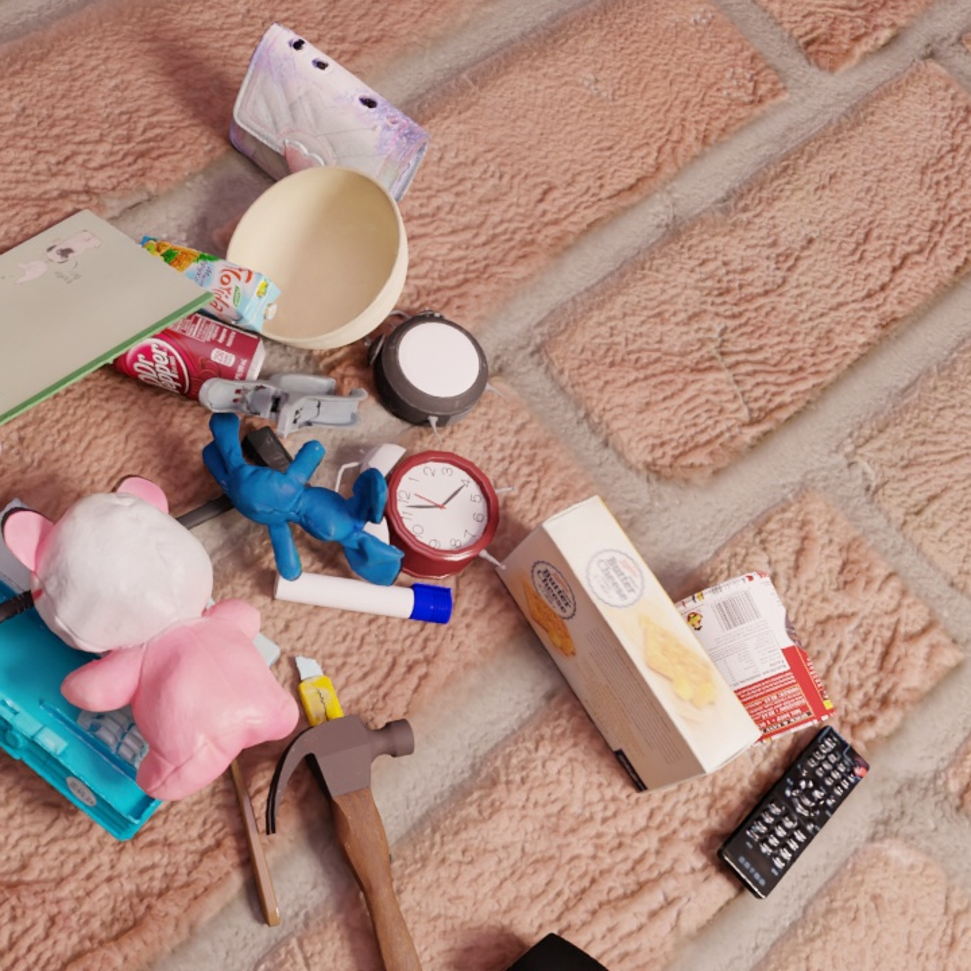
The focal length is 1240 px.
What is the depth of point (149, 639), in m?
0.763
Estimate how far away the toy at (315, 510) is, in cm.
88.7
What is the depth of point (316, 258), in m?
0.953
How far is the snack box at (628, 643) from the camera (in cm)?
91.3
